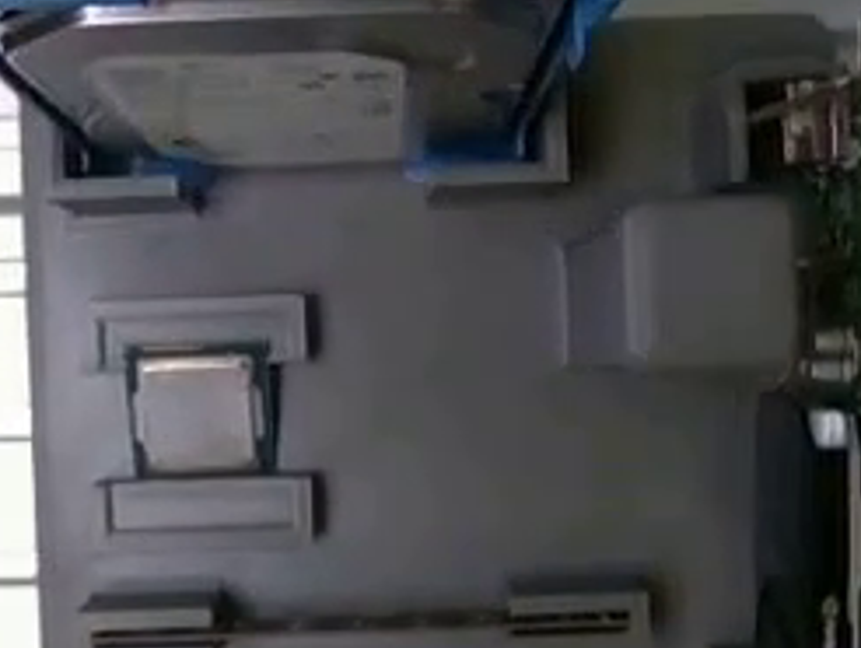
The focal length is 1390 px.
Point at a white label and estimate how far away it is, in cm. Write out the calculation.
Location: (215, 106)
Edges: (117, 110), (404, 110)
Apparent size = 404 - 117 = 287 px
True size ≈ 6.1 cm
Distance = focal length · true size / apparent size = 1390 · 6.1 / 287 = 29.5 cm
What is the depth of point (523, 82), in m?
0.280
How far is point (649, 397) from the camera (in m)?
0.367
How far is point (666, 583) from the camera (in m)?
0.367
